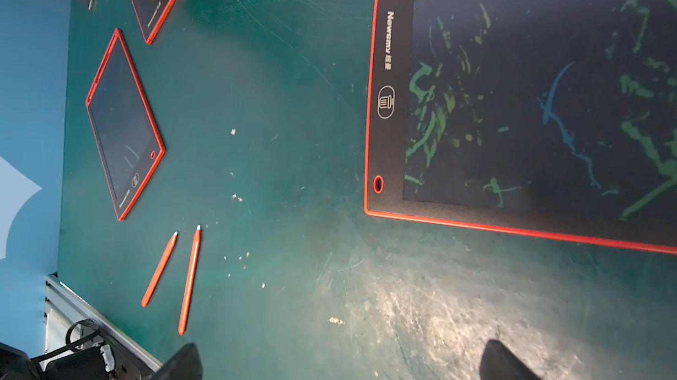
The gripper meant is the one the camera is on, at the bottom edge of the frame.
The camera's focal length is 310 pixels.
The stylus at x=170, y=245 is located 12.9 inches from the end effector's fingertips.
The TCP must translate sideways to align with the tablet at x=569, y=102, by 4.5 inches to the right.
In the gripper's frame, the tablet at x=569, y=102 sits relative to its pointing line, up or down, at 2.2 inches up.
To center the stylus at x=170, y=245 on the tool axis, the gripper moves 7.8 inches to the left and 4.9 inches down.
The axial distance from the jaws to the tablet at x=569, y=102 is 3.9 inches.
